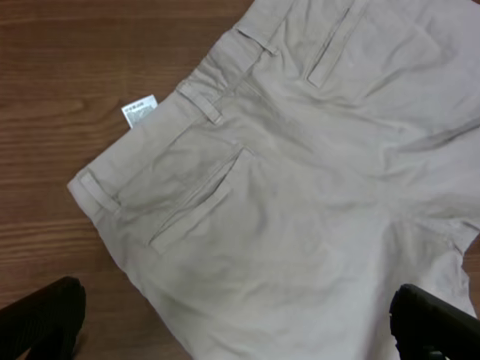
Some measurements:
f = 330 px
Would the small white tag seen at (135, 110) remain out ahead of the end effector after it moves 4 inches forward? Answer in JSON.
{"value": true}
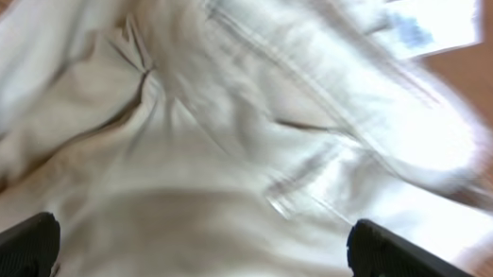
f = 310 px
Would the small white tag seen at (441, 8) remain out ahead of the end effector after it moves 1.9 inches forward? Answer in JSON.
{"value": true}
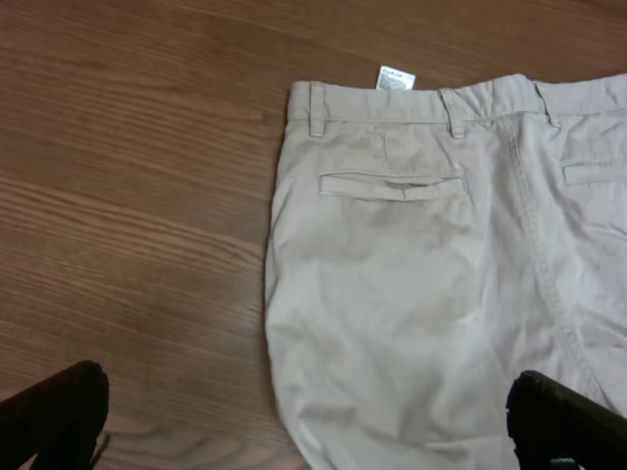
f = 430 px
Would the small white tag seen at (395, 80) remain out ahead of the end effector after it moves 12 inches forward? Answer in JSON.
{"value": true}
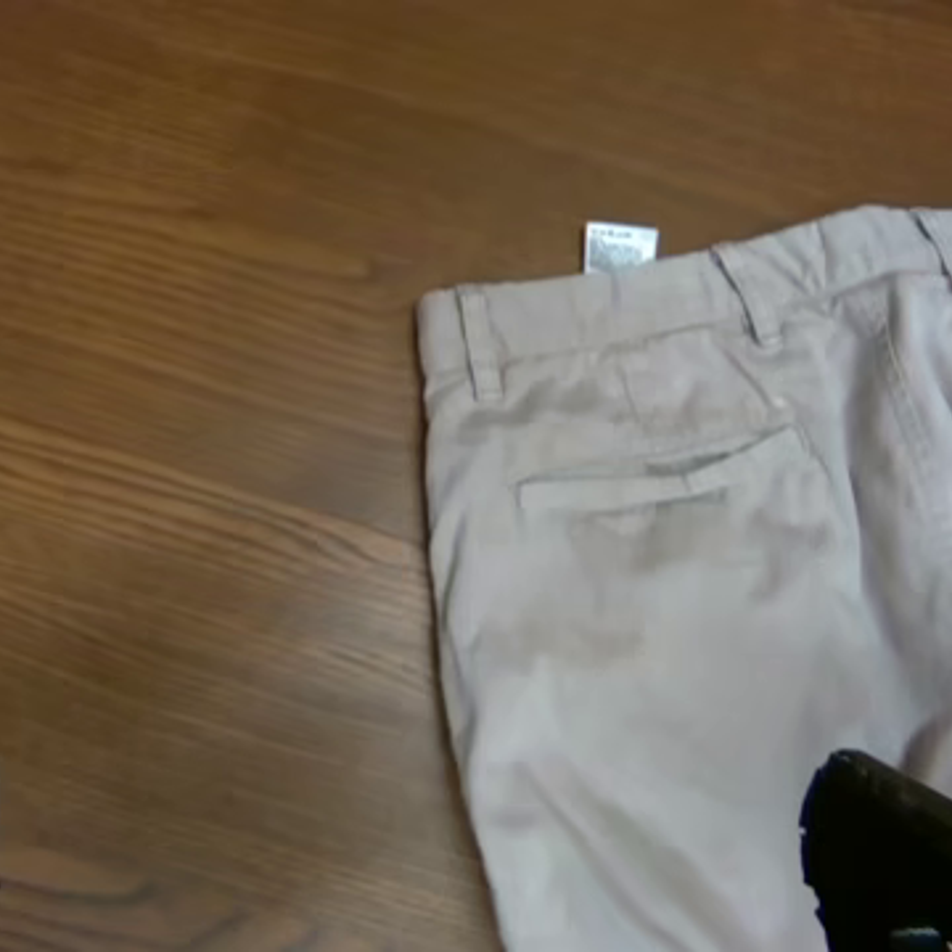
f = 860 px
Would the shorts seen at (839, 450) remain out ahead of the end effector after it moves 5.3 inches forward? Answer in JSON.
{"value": true}
